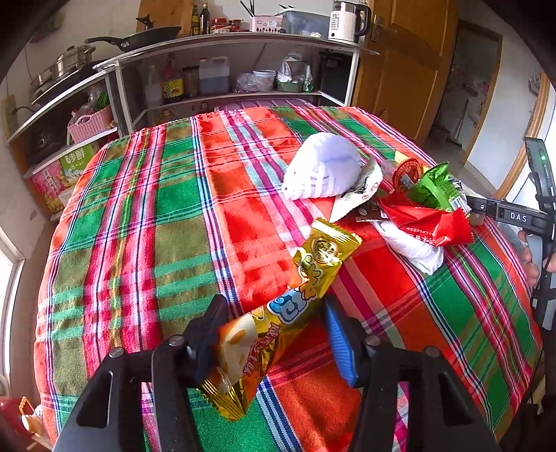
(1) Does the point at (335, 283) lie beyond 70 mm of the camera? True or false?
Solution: true
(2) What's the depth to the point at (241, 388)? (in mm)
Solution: about 73 mm
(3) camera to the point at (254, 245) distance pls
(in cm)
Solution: about 15.0 cm
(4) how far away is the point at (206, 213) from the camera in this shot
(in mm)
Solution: about 169 mm
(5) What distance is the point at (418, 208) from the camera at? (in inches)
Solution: about 5.1 in
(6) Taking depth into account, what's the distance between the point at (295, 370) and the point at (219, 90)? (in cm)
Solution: about 120.3 cm
